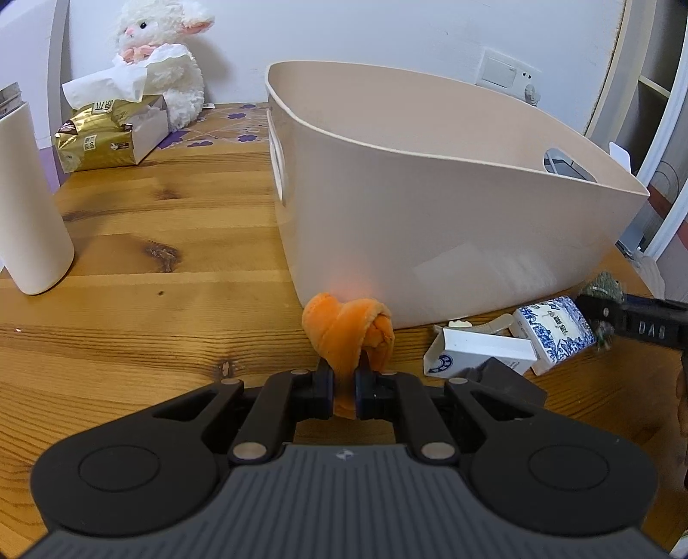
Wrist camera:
Checking: how far is the point at x=238, y=242 from my camera right now (mm)? No need to be exact. Format: JSON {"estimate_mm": 228}
Which sits in front relative to the camera, the point at x=407, y=330 or the point at x=338, y=70? Format: JSON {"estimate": "point at x=407, y=330"}
Distance of the point at x=422, y=62 from the lens (mm)? No need to be exact. Format: JSON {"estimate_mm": 478}
At what distance from the camera does the point at x=433, y=216 appear (mm)? No need to be exact. Format: JSON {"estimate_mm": 113}
Which of the point at x=556, y=422 and the point at x=327, y=313 is at the greater distance from the camera? Format: JSON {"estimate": "point at x=327, y=313"}
Distance of the point at x=327, y=313 relative to the point at x=338, y=70 (mm)? No need to be exact. Format: JSON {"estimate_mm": 216}
